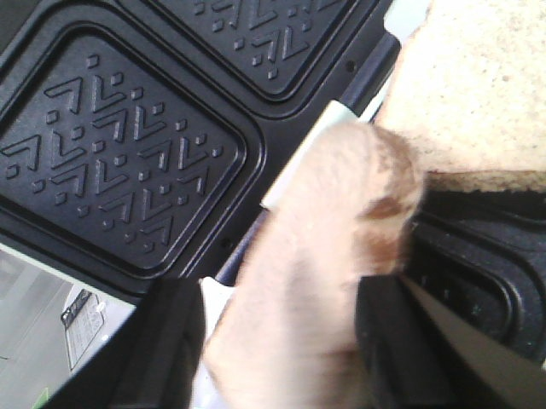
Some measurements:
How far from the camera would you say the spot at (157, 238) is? Looks like 23.5 centimetres.
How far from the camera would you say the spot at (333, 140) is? Looks like 16.7 centimetres.
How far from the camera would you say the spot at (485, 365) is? Looks like 7.4 centimetres.
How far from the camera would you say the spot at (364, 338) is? Looks like 10.6 centimetres.
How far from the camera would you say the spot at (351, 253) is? Looks like 14.0 centimetres.
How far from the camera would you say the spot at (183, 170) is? Looks like 23.4 centimetres.
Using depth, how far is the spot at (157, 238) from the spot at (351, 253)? approx 13.1 centimetres
